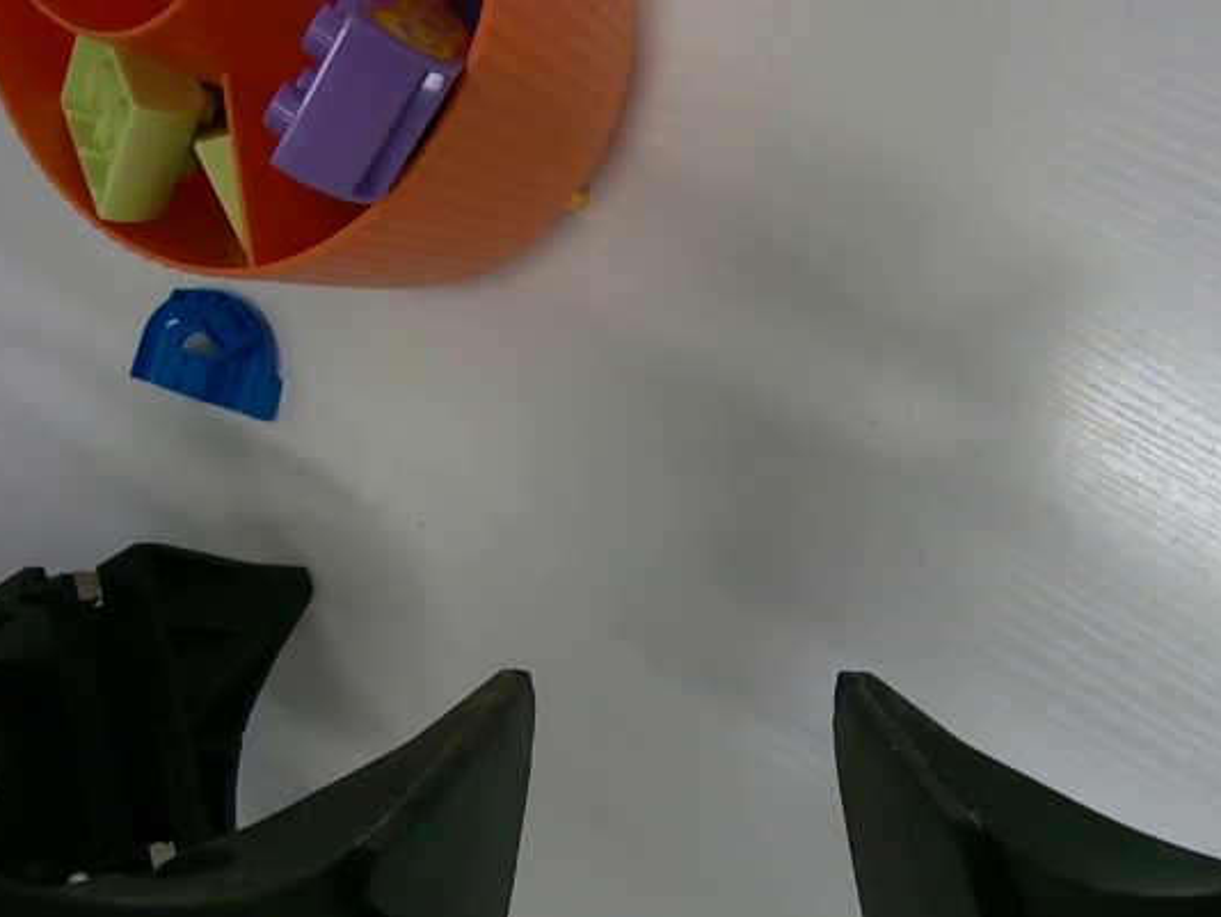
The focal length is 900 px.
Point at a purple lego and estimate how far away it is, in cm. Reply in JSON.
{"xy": [353, 115], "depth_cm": 16.4}
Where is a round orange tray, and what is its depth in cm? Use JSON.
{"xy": [531, 115], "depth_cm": 20.5}
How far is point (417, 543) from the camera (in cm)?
32.0
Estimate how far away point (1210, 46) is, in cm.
21.8
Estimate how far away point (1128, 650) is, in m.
0.25
